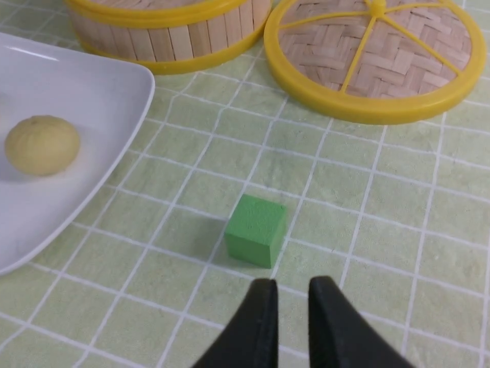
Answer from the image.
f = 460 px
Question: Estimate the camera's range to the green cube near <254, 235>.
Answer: Close to 32 cm.

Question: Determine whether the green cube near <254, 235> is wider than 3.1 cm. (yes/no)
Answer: Yes.

